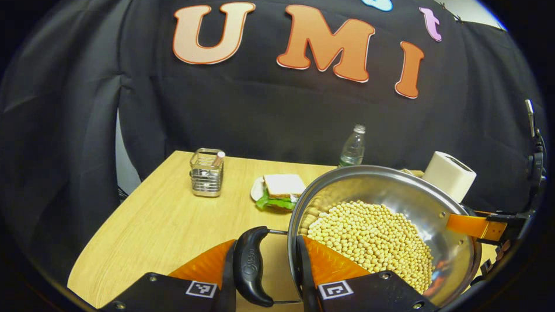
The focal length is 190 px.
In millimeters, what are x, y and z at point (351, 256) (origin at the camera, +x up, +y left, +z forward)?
(-132, -86, 173)

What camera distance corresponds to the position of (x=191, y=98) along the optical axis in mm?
624

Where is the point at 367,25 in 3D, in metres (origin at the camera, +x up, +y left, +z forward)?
(0.545, -0.352, 0.467)

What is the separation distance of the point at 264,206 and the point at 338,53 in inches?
23.88

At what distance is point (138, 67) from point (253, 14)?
0.511 m

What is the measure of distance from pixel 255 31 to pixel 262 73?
7.13 inches

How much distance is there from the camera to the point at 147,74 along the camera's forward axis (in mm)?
559

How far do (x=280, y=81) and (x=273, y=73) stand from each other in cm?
4.1

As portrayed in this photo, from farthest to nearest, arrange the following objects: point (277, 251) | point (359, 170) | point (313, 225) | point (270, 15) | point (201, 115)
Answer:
point (201, 115), point (270, 15), point (277, 251), point (359, 170), point (313, 225)

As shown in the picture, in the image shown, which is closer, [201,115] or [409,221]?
[409,221]

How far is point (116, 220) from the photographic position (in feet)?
0.851

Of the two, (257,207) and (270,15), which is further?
(270,15)

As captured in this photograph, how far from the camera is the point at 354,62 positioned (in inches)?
21.67

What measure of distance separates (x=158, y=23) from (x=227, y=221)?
861 mm

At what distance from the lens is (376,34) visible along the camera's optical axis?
48.4 cm

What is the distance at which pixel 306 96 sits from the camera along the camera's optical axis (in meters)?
0.623

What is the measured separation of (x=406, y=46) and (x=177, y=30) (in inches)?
35.68

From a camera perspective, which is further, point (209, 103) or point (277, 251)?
point (209, 103)

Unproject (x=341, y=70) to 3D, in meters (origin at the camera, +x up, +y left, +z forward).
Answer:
(0.339, -0.231, 0.571)

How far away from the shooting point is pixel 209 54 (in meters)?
0.538

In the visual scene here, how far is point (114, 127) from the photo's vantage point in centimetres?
51.2

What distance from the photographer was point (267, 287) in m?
0.220

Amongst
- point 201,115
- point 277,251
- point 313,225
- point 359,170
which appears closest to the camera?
point 313,225
